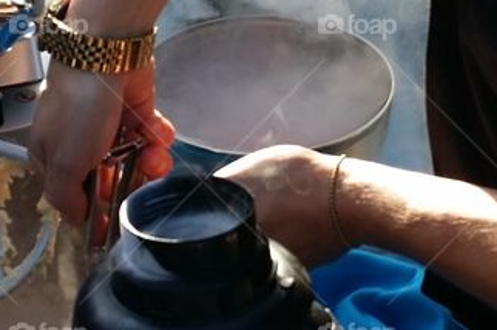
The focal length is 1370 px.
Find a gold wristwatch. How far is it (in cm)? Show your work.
Location: (90, 45)
Endpoints: (40, 23), (145, 63)
Size in the image = sqrt((145 - 40)**2 + (63 - 23)**2) = 112 px
True size ~ 7.8 cm
Distance = focal length * true size / size in the image = 1370 * 7.8 / 112 = 95.4 cm
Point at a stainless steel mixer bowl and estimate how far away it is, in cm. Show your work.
Location: (272, 90)
Endpoints: (158, 87), (392, 93)
Size in the image = sqrt((392 - 158)**2 + (93 - 87)**2) = 234 px
True size ~ 18.8 cm
Distance = focal length * true size / size in the image = 1370 * 18.8 / 234 = 110.1 cm
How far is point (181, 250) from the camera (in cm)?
61.9
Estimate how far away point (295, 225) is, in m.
0.810
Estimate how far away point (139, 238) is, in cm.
62.8
